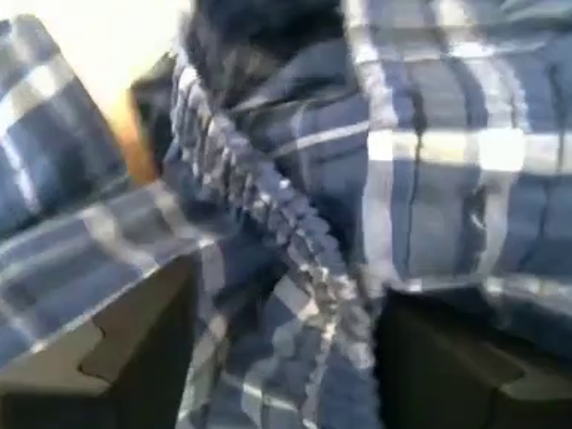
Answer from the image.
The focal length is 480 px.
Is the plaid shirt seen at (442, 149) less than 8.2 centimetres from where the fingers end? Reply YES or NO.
YES
